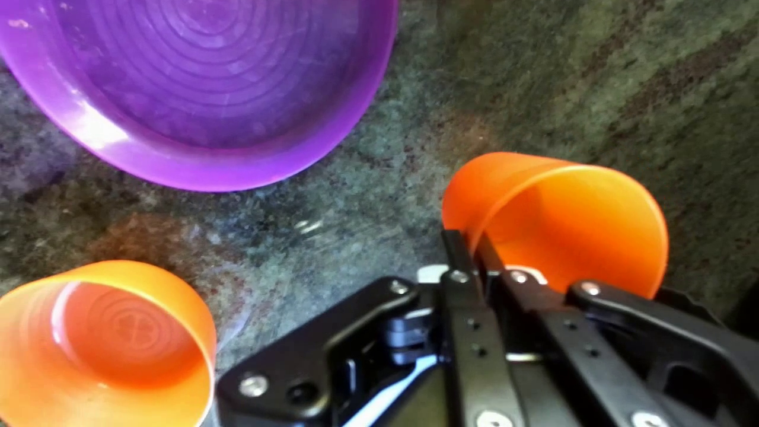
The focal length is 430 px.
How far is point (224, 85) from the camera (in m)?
0.227
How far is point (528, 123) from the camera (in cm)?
24.7
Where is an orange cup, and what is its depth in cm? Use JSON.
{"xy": [109, 333], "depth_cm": 27.1}
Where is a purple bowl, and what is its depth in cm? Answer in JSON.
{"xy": [209, 91], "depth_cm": 22.7}
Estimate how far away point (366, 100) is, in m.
0.215
